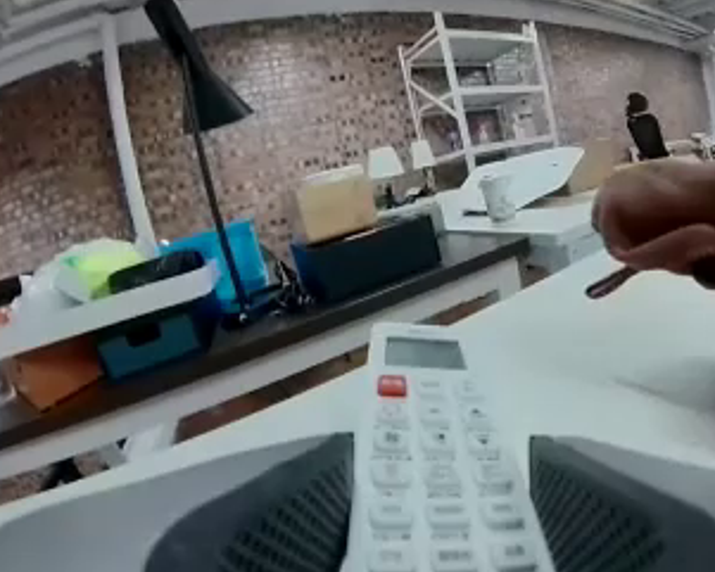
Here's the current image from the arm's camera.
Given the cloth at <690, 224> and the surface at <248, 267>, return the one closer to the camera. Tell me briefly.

The cloth at <690, 224> is nearer the lens.

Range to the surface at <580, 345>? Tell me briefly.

Estimated at 0.21 metres.

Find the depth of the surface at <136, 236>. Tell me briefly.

About 2.27 metres from the camera.

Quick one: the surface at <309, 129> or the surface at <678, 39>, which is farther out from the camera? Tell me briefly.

The surface at <678, 39> is further away.

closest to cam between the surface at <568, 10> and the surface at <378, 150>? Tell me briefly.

Going with the surface at <378, 150>.

